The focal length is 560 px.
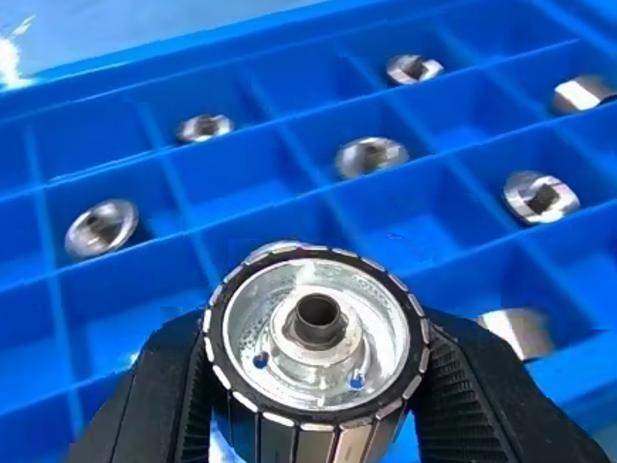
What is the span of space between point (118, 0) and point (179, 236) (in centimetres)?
32.3

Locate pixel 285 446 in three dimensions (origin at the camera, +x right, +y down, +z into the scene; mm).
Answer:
(-3, 31, 79)

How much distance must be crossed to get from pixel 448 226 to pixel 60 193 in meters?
0.15

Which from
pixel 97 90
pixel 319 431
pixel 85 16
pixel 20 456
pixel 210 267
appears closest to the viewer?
pixel 319 431

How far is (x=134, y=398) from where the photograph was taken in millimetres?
68

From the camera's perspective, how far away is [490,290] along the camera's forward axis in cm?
20.9

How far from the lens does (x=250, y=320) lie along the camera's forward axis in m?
0.09

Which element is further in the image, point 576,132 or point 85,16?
point 85,16

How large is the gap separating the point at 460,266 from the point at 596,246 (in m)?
0.06

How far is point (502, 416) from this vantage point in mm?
69

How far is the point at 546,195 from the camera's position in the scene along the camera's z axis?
8.93 inches

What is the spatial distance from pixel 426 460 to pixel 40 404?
113 mm

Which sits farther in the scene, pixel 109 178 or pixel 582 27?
pixel 582 27

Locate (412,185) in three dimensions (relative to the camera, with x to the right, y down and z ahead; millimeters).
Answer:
(40, -18, 229)

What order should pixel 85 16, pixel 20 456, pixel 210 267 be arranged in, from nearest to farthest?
1. pixel 20 456
2. pixel 210 267
3. pixel 85 16

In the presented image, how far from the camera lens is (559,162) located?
23.9cm

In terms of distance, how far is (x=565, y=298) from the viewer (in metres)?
0.18

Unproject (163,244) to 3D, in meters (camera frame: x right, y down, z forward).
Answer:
(-0.051, 0.005, 0.195)

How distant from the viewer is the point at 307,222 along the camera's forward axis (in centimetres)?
21.6

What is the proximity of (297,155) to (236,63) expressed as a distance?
0.06 metres

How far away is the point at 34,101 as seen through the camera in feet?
0.75

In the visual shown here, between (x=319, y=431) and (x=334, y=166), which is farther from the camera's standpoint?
(x=334, y=166)

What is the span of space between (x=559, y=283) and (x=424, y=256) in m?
0.05
